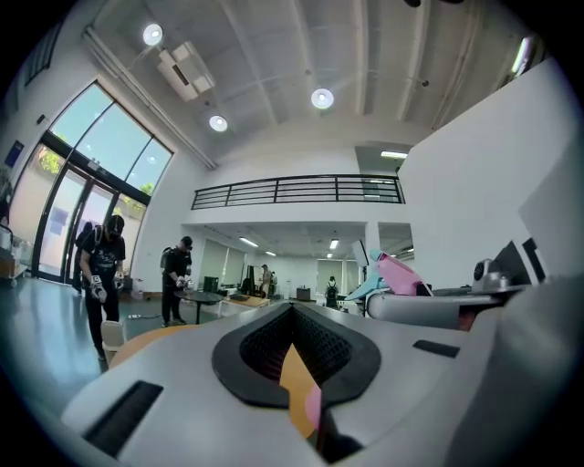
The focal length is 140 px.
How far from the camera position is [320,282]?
223.00 inches

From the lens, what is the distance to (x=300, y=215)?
2383 millimetres

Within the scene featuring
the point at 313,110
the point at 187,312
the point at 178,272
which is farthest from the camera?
the point at 313,110

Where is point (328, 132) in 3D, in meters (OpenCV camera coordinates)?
(0.931, -2.553, 2.837)

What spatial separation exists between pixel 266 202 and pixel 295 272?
397.7cm

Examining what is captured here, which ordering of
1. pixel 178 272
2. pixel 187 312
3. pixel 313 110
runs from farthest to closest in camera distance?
pixel 313 110 > pixel 187 312 > pixel 178 272

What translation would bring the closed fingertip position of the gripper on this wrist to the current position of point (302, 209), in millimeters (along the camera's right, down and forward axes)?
(197, -540, 2293)

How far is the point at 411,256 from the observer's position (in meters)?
4.117

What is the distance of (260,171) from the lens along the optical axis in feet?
10.411

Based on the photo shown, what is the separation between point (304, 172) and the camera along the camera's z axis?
113.22 inches

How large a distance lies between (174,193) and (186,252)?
2.210 m

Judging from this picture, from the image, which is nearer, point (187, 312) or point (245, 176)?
point (187, 312)

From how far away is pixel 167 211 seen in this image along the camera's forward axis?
2.669 metres

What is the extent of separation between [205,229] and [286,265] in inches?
144.47

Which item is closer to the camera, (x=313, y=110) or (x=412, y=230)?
(x=412, y=230)

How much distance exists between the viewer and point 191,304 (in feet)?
9.166

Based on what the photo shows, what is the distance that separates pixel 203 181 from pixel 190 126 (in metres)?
1.649

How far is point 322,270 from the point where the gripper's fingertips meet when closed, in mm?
6004

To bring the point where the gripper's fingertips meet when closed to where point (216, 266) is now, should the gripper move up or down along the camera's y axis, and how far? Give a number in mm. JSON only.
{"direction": "down", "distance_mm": 1008}

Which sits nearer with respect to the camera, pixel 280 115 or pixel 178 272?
pixel 178 272

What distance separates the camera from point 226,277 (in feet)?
16.268

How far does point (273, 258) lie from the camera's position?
20.936ft

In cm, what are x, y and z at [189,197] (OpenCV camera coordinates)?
(-281.1, -109.0, 323.5)

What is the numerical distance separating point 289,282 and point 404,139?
639.2 centimetres

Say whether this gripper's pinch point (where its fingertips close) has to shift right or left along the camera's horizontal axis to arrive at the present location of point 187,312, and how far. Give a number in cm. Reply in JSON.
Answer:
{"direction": "left", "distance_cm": 210.7}

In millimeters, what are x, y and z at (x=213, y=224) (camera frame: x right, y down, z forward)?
(-1764, -273, 2915)

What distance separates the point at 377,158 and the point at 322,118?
205.9cm
